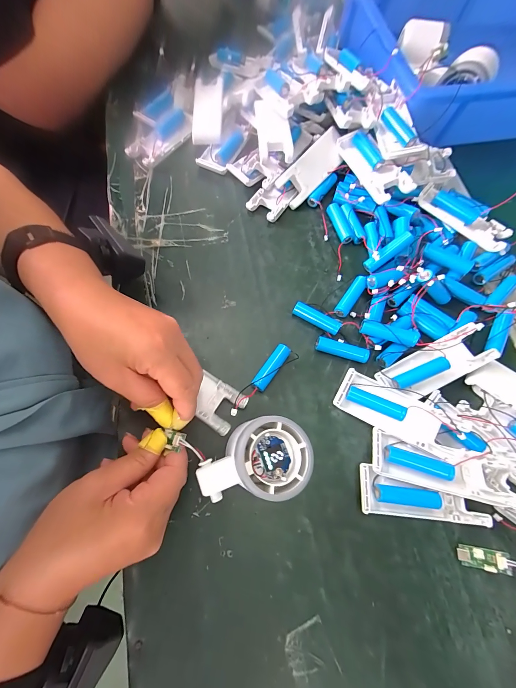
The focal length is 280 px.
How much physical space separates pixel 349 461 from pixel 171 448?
0.525 ft

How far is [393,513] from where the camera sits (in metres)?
0.248

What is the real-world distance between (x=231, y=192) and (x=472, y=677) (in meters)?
0.502

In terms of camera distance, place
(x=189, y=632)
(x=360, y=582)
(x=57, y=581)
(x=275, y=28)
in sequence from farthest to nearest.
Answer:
(x=275, y=28), (x=360, y=582), (x=189, y=632), (x=57, y=581)

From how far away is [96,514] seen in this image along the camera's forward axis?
6.61 inches

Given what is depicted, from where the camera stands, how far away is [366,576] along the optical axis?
0.232 meters

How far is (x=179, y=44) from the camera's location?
0.508 meters

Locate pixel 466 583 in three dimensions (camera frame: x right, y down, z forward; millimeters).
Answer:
(166, 194, 239)

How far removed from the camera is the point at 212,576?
0.714 ft

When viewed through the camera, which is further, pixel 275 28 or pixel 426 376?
pixel 275 28

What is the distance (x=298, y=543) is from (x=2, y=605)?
20.3 centimetres

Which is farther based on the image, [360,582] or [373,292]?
[373,292]

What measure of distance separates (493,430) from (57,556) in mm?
360

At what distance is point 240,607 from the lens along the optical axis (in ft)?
0.697

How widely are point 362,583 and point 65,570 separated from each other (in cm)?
22.1

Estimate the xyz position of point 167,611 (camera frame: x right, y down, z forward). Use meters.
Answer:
(-0.072, 0.206, 0.205)

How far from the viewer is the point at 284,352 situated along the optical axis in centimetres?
28.0

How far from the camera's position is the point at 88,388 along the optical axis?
0.265m

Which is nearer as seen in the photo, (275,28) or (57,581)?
(57,581)

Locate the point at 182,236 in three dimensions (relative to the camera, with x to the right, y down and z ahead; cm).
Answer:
(-9.3, -12.7, 33.1)

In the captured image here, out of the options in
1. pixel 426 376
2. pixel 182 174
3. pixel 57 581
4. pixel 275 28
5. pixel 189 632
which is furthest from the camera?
pixel 275 28

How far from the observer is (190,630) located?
203 millimetres

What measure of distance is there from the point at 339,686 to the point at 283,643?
0.154 feet
